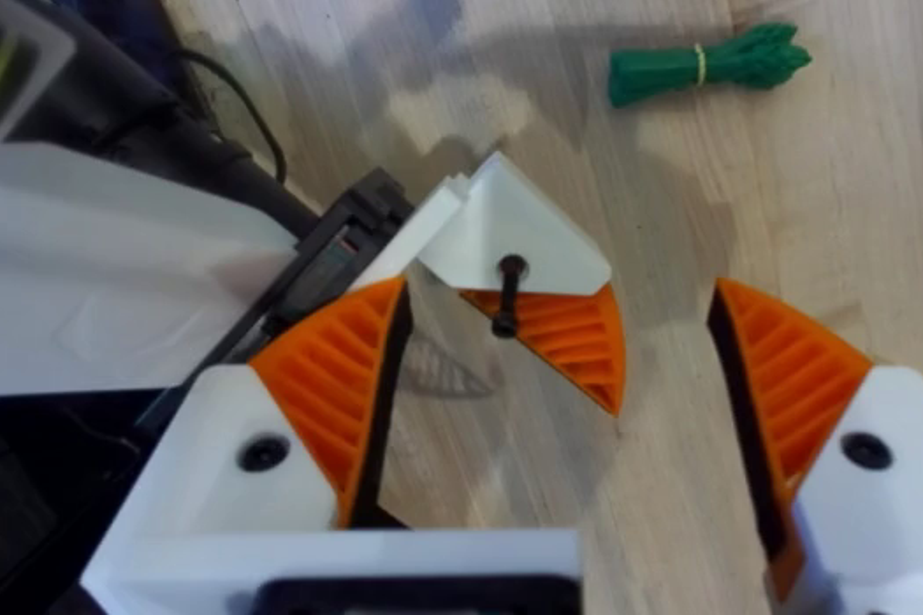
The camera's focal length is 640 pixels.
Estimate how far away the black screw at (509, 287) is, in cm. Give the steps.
Actual size ≈ 2.7 cm
Edges: (504, 338), (513, 256)
Size in the image = √((513 - 504)² + (338 - 256)²) = 82 px
Depth = focal length × actual size / size in the image = 640 × 2.7 / 82 = 21.1 cm
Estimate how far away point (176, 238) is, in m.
0.15
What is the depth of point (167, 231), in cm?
14.9
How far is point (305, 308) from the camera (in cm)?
18.9
